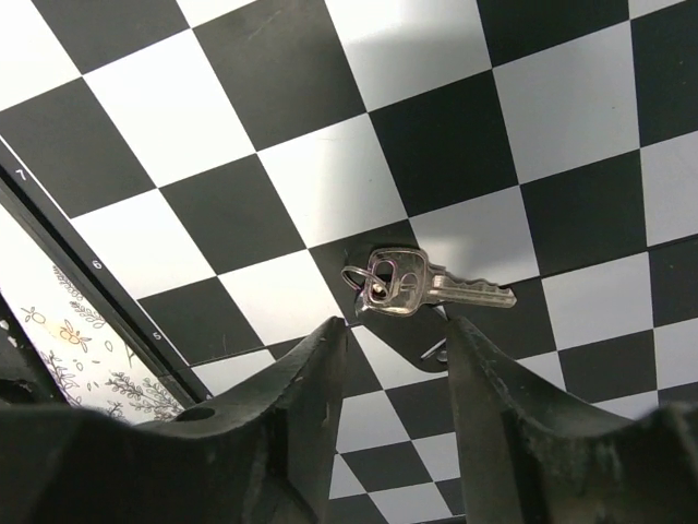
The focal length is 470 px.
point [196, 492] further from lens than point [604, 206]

Nope

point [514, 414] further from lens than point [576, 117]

Nope

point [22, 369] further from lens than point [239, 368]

Yep

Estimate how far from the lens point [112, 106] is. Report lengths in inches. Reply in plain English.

5.6 inches, roughly.

